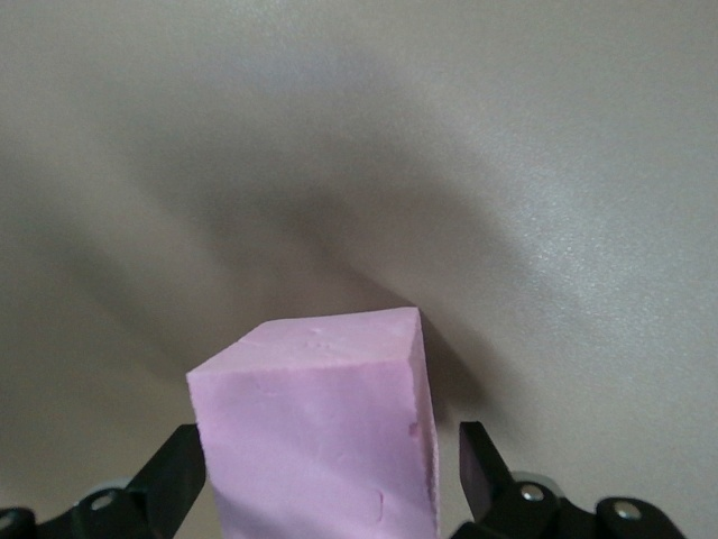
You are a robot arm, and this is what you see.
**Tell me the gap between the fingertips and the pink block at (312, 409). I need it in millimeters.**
55 mm.

